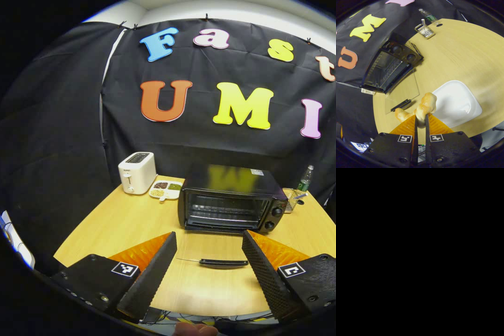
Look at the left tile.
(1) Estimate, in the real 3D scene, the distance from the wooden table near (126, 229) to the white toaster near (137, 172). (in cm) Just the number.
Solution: 25.6
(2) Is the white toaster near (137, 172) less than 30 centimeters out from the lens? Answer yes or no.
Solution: no
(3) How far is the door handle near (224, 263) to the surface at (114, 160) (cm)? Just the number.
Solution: 90.4
